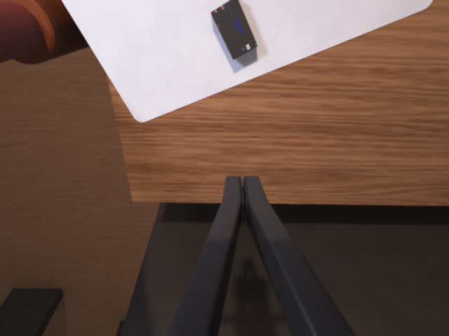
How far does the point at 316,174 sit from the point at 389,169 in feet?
0.444

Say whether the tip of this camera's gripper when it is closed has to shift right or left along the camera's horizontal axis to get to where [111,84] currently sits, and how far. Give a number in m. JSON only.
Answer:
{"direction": "left", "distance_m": 0.183}

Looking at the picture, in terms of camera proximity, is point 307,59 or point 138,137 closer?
point 307,59

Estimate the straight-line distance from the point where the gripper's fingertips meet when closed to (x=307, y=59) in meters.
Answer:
0.321

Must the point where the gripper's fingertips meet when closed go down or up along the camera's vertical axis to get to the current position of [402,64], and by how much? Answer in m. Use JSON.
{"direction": "up", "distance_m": 0.165}

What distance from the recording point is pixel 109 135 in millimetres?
1366

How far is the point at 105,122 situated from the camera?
1324 mm

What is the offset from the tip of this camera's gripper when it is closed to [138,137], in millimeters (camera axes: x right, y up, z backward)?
(-157, 63, -311)

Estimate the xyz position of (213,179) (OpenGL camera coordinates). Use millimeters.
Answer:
(-22, -22, -499)

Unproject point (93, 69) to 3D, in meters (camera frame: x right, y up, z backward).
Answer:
(-0.591, 0.449, -1.188)

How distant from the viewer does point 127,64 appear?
1.270ft

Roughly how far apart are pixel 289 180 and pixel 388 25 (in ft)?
0.920

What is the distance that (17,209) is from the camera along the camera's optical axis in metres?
1.622

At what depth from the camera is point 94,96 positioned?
1.256 meters

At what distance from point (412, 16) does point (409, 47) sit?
40 mm

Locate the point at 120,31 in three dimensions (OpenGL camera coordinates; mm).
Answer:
(-144, 190, -364)

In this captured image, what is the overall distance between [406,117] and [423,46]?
0.362 ft

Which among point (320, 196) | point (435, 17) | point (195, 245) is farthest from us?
point (195, 245)

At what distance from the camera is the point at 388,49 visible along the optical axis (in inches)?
15.00

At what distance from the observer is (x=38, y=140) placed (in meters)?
1.374

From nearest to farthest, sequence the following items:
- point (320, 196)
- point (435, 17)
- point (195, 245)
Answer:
1. point (435, 17)
2. point (320, 196)
3. point (195, 245)

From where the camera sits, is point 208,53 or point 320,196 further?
point 320,196

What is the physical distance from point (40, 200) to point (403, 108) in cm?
184.0

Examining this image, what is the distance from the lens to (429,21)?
1.189ft

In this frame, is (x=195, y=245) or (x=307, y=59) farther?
(x=195, y=245)

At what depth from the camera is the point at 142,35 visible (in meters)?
0.367

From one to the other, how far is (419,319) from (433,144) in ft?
1.186
